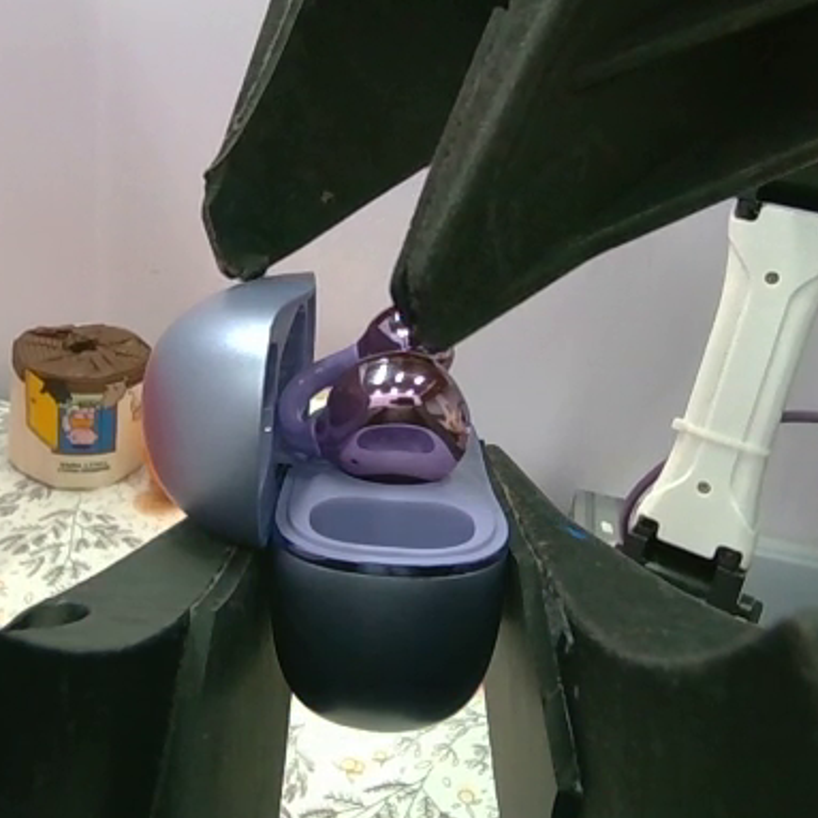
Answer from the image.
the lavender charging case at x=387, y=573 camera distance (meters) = 0.08
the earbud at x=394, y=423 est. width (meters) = 0.02
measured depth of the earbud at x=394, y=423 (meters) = 0.10
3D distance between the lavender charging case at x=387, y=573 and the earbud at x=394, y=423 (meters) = 0.02
